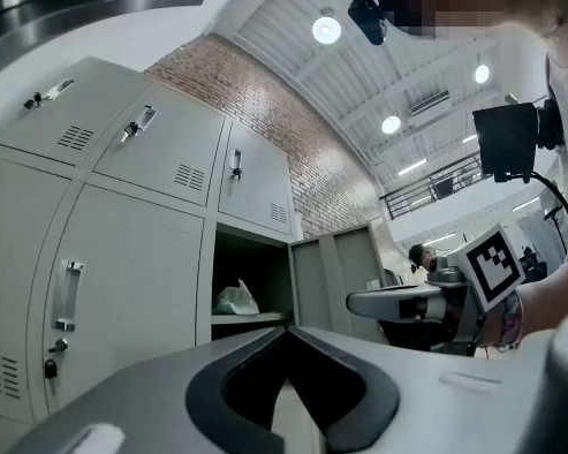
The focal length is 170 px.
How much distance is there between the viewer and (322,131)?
121.05 inches

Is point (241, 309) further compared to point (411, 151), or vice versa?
point (411, 151)

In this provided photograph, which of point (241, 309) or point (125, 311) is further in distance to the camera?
point (241, 309)

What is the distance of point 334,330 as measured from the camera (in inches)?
15.07

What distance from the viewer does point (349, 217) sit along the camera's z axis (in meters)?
2.289

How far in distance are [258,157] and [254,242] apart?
1.075 ft

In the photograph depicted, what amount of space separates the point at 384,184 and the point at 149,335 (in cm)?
658.9

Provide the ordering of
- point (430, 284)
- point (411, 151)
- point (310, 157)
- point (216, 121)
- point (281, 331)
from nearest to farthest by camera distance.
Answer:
point (281, 331), point (430, 284), point (216, 121), point (310, 157), point (411, 151)

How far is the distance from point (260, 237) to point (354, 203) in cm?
252.5

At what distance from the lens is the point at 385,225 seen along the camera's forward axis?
3.948 metres

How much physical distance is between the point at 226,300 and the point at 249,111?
1769 mm

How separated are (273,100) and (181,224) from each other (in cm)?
247.6

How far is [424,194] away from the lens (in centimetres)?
420.5

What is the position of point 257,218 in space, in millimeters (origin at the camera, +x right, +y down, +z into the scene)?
(-76, -26, 497)

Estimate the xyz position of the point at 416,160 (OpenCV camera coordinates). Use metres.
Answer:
(4.379, -2.310, 4.887)

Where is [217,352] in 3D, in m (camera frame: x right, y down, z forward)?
(-0.032, 0.059, 0.067)

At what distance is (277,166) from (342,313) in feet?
1.882

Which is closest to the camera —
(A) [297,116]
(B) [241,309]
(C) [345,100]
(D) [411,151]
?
(B) [241,309]

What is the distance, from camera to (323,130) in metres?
3.186

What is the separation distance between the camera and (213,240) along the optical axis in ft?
1.211

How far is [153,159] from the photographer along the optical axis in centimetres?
33.5

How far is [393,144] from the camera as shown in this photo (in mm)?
4525
